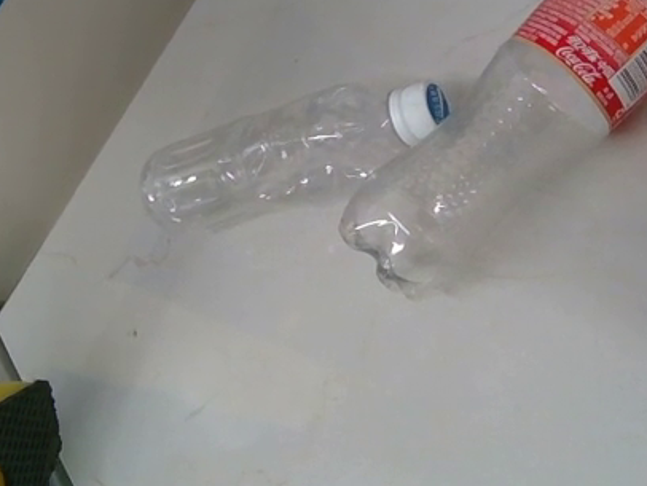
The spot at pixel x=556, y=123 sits 0.249 metres from the camera.
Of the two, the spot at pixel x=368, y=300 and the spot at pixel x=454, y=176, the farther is the spot at pixel x=368, y=300.
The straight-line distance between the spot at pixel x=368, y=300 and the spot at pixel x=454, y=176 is 0.096 metres.
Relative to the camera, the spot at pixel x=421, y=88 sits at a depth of 0.311 metres.
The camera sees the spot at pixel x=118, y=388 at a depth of 0.448 metres.
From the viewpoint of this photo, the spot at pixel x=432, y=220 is 0.267 metres away.
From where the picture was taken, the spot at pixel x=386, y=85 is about 0.391 metres away.
